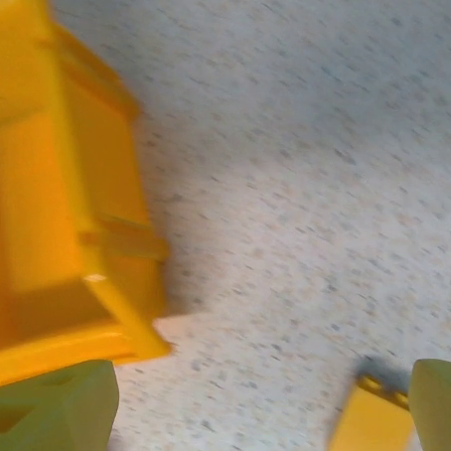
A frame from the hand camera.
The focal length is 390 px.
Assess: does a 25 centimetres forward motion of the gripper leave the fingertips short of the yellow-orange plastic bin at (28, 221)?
no
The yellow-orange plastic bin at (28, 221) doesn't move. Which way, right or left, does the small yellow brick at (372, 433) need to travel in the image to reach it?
left
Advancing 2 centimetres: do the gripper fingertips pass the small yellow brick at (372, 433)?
no
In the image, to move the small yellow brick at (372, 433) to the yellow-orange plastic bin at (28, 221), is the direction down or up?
up
